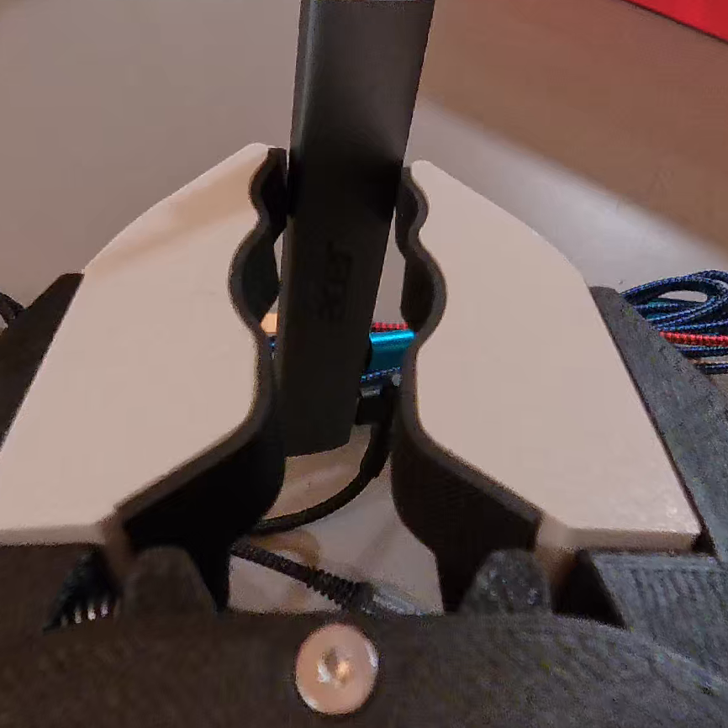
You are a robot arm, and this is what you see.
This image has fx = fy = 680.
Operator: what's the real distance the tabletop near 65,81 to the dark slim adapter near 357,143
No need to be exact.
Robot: 25 centimeters.
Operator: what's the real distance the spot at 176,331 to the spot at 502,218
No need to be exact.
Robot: 5 centimeters.
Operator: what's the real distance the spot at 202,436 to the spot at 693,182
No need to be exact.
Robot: 29 centimeters.
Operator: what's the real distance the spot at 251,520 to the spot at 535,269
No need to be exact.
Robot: 5 centimeters.
